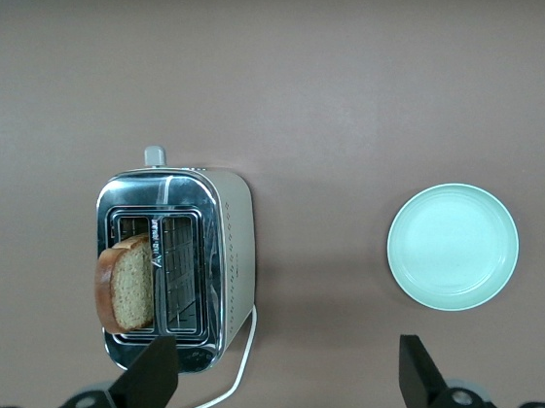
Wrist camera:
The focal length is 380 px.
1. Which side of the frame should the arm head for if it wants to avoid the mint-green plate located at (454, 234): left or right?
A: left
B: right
A
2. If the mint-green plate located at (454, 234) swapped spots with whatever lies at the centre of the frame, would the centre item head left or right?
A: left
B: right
B
